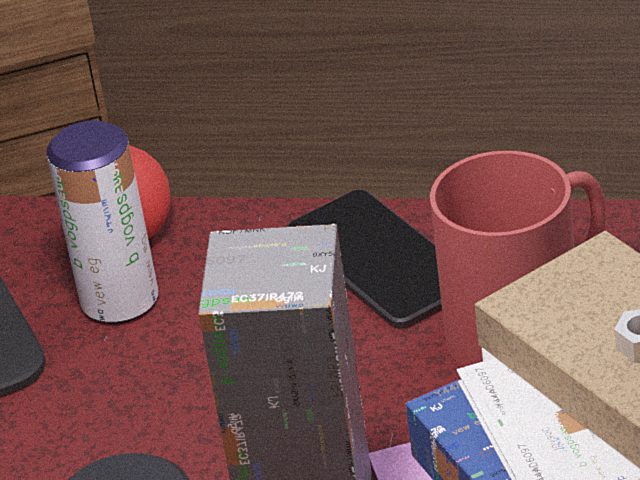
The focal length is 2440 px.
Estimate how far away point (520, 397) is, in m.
1.302
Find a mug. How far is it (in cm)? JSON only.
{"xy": [497, 207], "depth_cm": 156.0}
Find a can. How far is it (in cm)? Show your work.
Location: (103, 221)
Edges: (82, 122), (122, 322)
Size in pixels = √((122 − 82)² + (322 − 122)²) = 204 px
Real size ≈ 13.9 cm
Distance from the camera = focal length × real size / size in pixels = 2440 × 13.9 / 204 = 166.3 cm
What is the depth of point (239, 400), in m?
1.354
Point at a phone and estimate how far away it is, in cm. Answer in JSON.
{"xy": [382, 257], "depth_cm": 163.7}
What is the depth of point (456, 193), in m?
1.540
